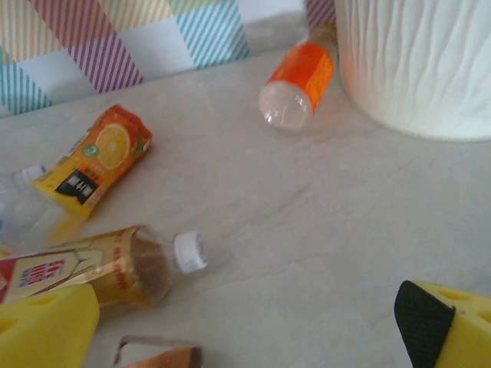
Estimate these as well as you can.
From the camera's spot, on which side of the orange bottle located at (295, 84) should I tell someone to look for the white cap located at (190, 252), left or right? left
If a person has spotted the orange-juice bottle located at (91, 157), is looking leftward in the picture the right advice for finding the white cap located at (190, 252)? no
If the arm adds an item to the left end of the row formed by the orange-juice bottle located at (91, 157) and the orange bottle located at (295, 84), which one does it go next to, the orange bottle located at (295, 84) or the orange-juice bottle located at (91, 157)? the orange-juice bottle
